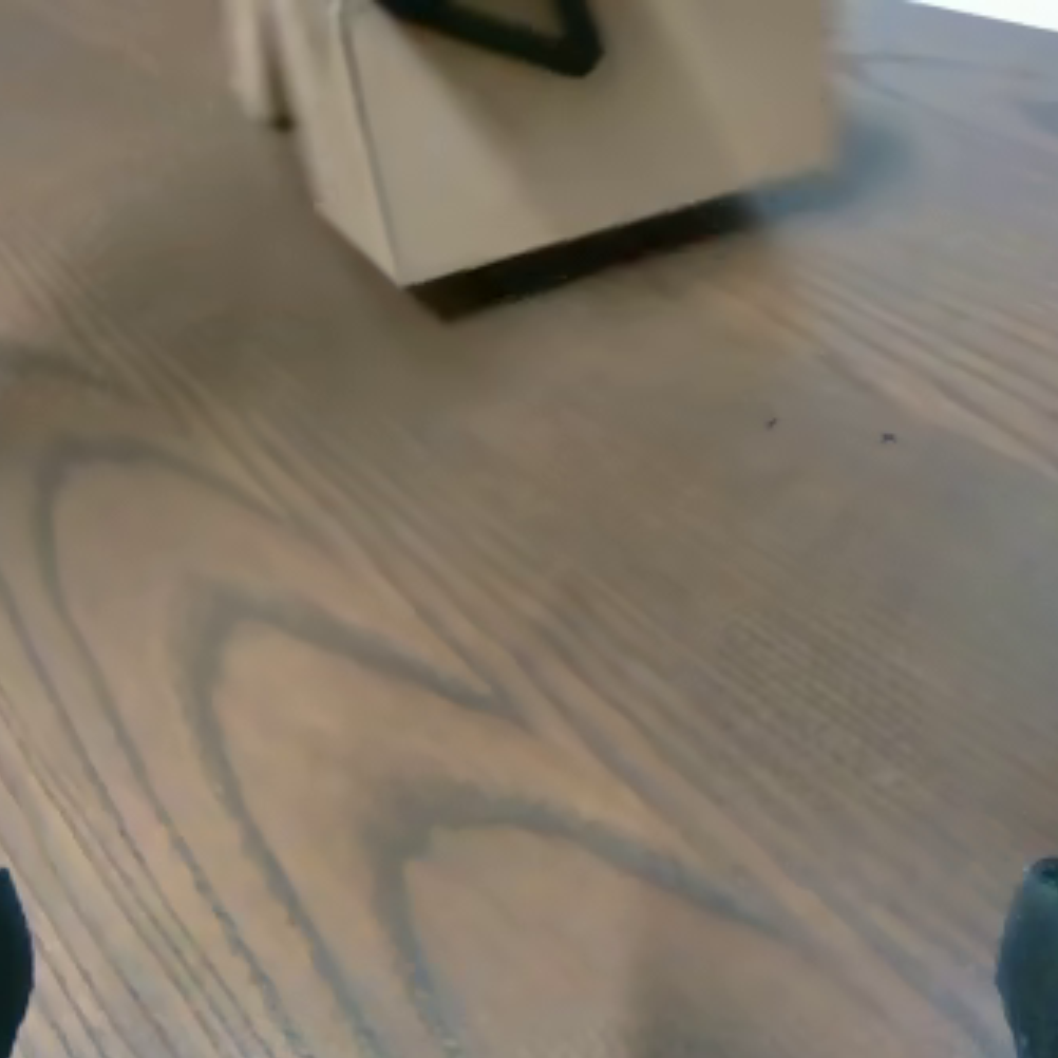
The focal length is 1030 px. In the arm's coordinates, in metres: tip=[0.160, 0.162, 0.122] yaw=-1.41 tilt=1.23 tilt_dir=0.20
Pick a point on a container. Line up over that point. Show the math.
Container: pixel (549, 128)
Where the gripper would land: below the image
Gap right in the image ≈ 0.007 m
Gap up in the image ≈ 0.319 m
Image right, in the arm's axes = (cos(yaw), sin(yaw)) = (cos(-1.41), sin(-1.41)) = (0.160, -0.987)
Image up, in the arm's axes = (-sin(yaw), cos(yaw)) = (0.987, 0.160)
Move = gap right × image right + gap up × image up = 0.007 × (0.160, -0.987) + 0.319 × (0.987, 0.160) = (0.316, 0.044) m
Target = tip + move = (0.160, 0.162) + (0.316, 0.044) = (0.476, 0.206) m
Distance to move = √(0.316² + 0.044²) = 0.319 m
Lined up already (within 0.02 m)? 0.319 ≥ 0.02, so no
